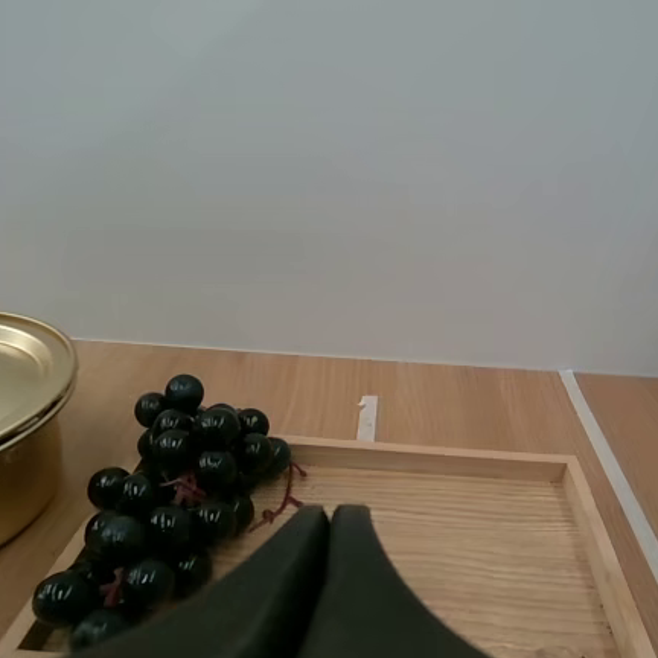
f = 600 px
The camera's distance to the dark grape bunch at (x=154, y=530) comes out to 257 mm.
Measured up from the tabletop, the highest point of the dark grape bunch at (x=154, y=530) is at 63 mm.
